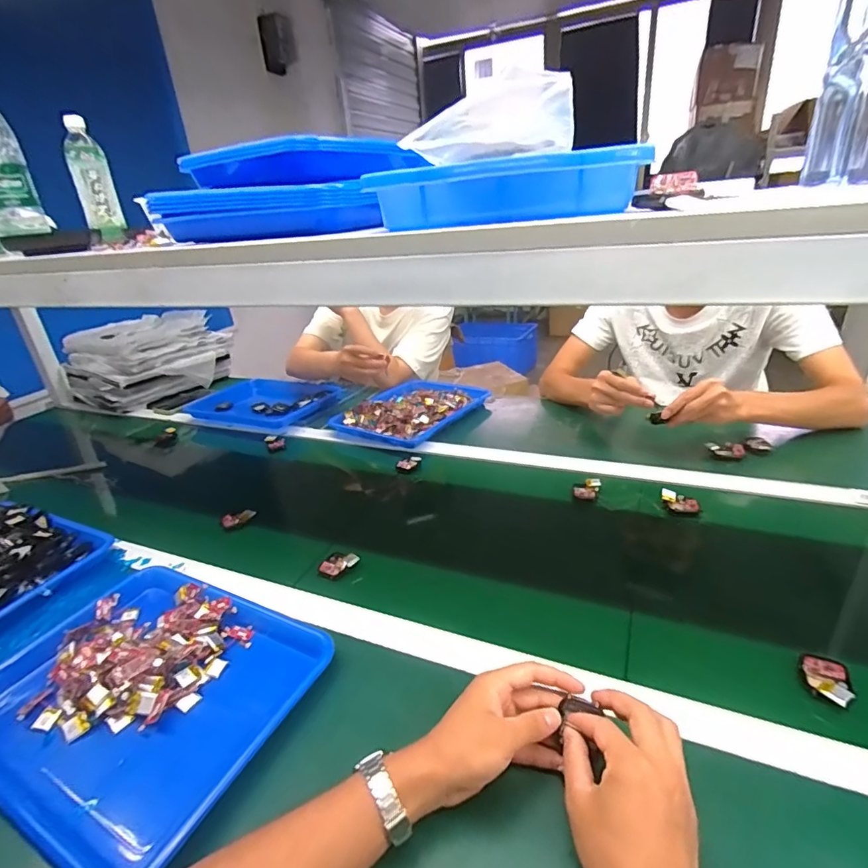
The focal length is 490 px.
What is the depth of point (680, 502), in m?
0.717
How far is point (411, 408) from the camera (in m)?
1.105
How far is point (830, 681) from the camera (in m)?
0.450
